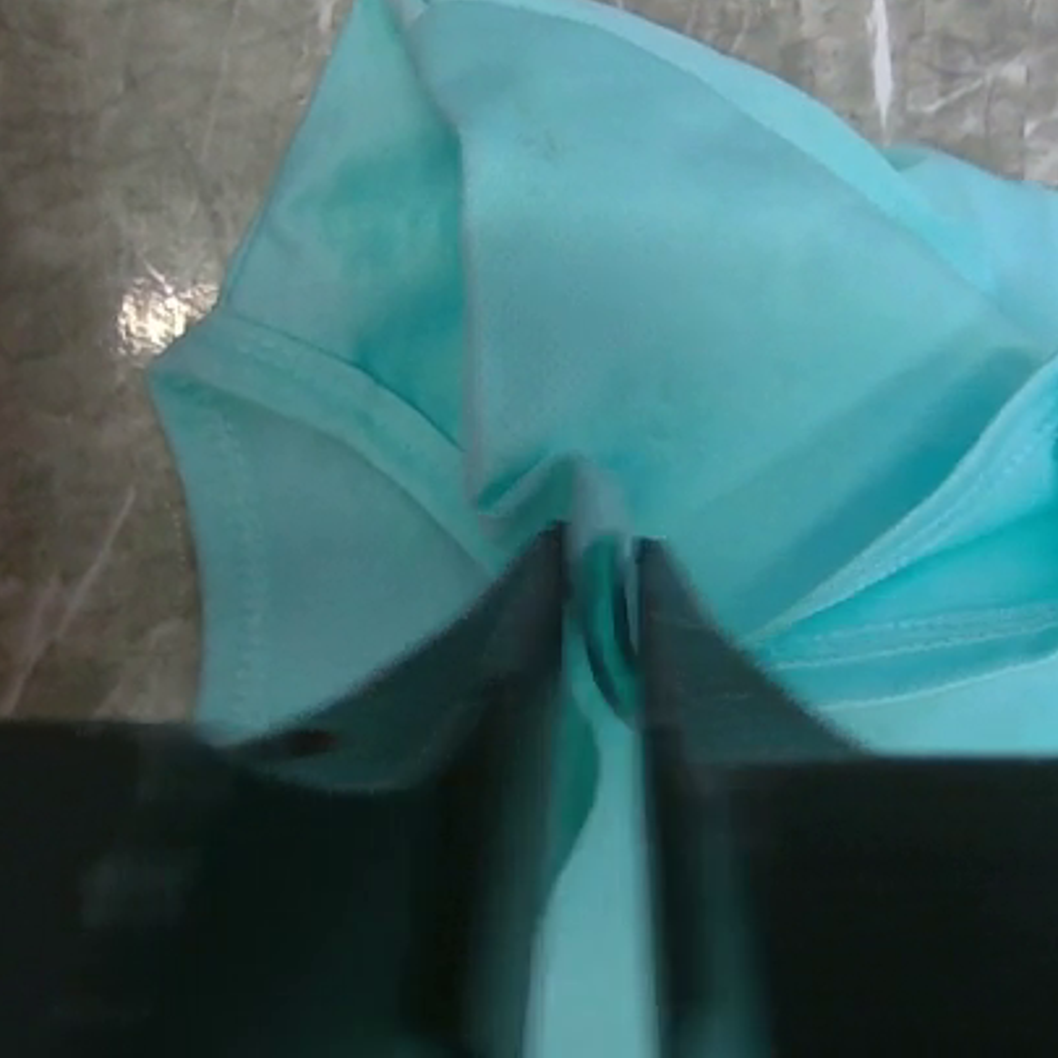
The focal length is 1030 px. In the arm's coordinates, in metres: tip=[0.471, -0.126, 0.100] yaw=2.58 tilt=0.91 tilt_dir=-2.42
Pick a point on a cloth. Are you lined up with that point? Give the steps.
Cloth: at (1025, 468)
Spot straight below the gripper: (512, 517)
Offset right in the picture ≈ 0.125 m
Offset up in the picture ≈ 0.009 m
Picture right, in the arm's axes = (cos(yaw), sin(yaw)) = (cos(2.58), sin(2.58)) = (-0.846, 0.533)
Picture up, in the arm's axes = (-sin(yaw), cos(yaw)) = (-0.533, -0.846)
Move = offset right × picture right + offset up × picture up = 0.125 × (-0.846, 0.533) + 0.009 × (-0.533, -0.846) = (-0.111, 0.059) m
Target = tip + move = (0.471, -0.126) + (-0.111, 0.059) = (0.360, -0.067) m
Length of the move = √((-0.111)² + 0.059²) = 0.126 m
Lined up (within 0.02 m)? 0.126 ≥ 0.02, so no
